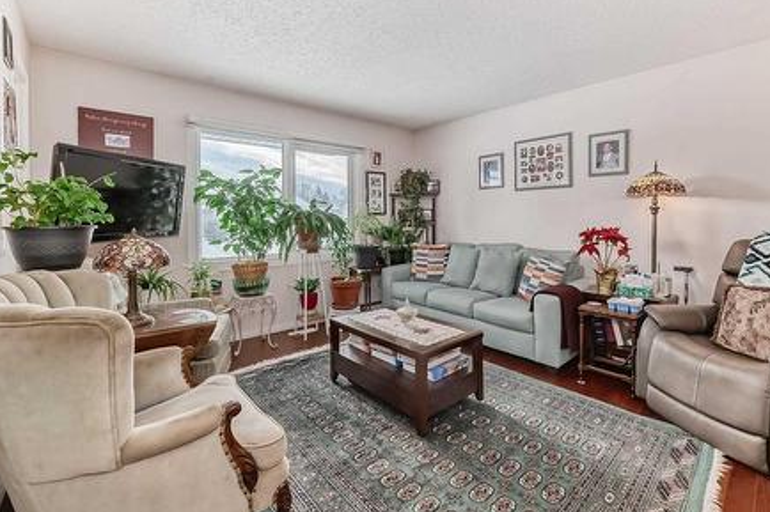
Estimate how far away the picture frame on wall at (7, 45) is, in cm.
191.8
